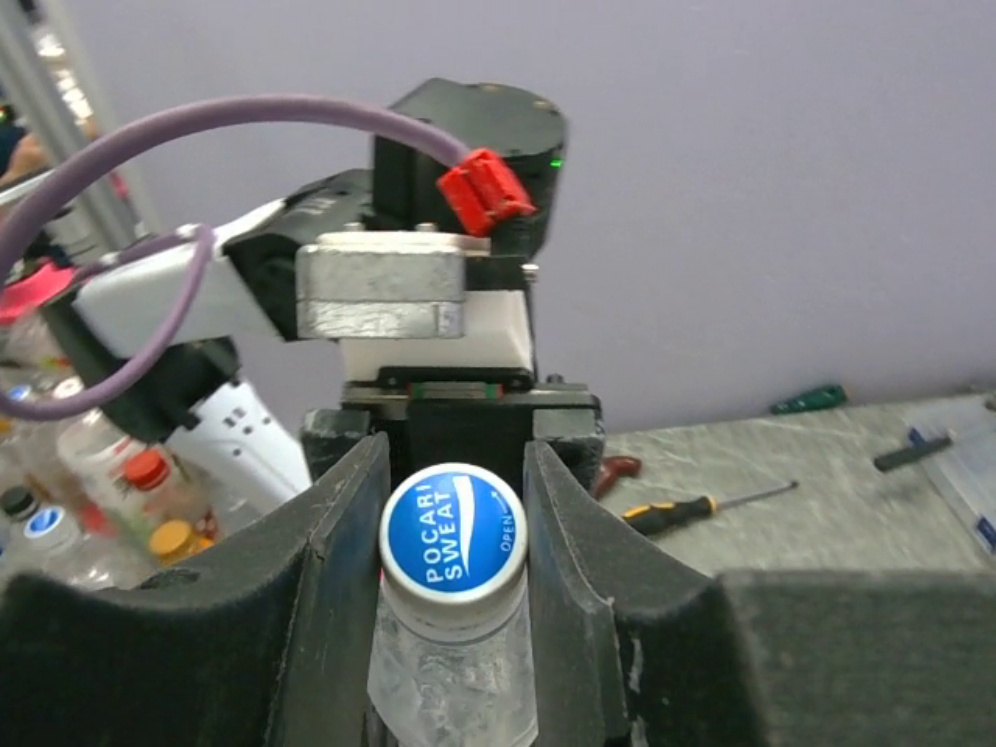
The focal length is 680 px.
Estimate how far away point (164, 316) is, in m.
0.39
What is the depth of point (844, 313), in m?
0.75
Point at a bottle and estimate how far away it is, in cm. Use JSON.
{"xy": [448, 662], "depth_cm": 13.7}
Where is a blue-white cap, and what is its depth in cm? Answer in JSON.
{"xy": [453, 512], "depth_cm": 13.0}
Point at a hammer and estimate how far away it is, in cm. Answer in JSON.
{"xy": [917, 452], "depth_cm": 66.2}
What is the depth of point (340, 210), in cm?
30.8
